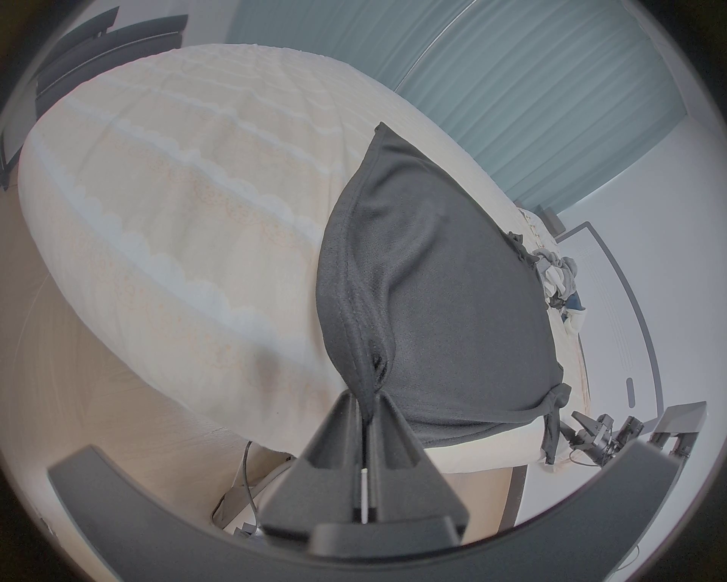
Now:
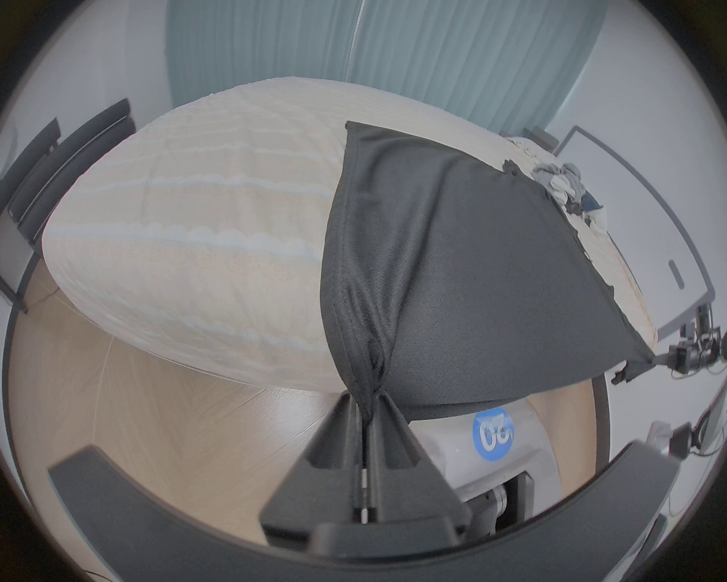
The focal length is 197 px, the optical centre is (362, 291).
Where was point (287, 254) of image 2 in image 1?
[186, 298]
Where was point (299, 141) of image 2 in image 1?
[296, 130]
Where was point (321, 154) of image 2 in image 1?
[311, 155]
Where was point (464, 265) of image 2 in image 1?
[419, 368]
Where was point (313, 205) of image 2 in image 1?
[256, 229]
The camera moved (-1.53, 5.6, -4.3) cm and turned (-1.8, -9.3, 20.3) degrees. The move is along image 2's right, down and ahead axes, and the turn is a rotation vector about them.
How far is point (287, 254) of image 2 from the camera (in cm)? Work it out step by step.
Same point in image 1: (186, 298)
Lens distortion: too large to triangulate
Depth by eye ~ 13.5 cm
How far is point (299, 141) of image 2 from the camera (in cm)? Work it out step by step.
Same point in image 1: (296, 130)
Lens distortion: too large to triangulate
Depth by eye ~ 22.6 cm
